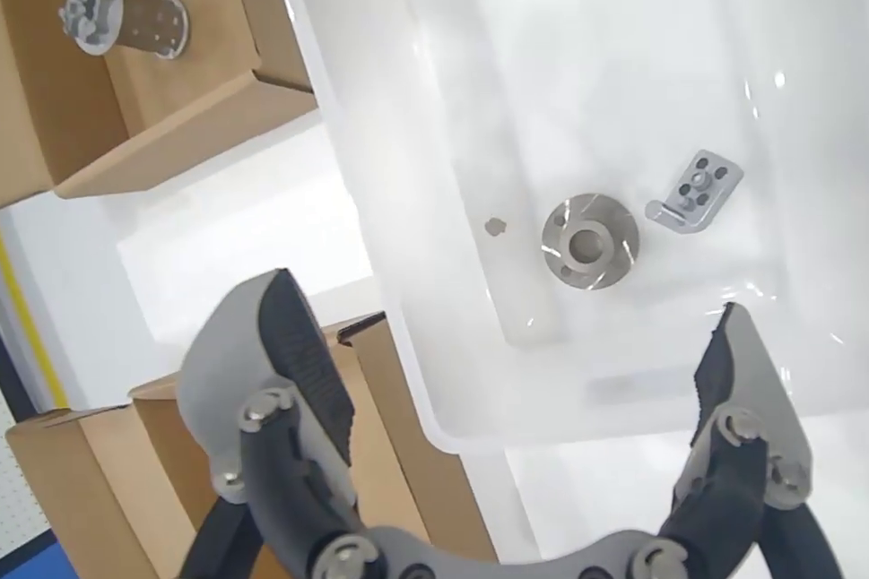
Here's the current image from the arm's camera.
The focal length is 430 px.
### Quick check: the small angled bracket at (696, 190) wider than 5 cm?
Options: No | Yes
No

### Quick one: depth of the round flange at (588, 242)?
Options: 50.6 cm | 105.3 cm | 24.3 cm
24.3 cm

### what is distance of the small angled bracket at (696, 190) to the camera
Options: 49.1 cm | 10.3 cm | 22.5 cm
22.5 cm

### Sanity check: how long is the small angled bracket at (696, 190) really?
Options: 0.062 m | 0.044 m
0.044 m

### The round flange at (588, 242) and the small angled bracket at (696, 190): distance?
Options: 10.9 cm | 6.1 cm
6.1 cm

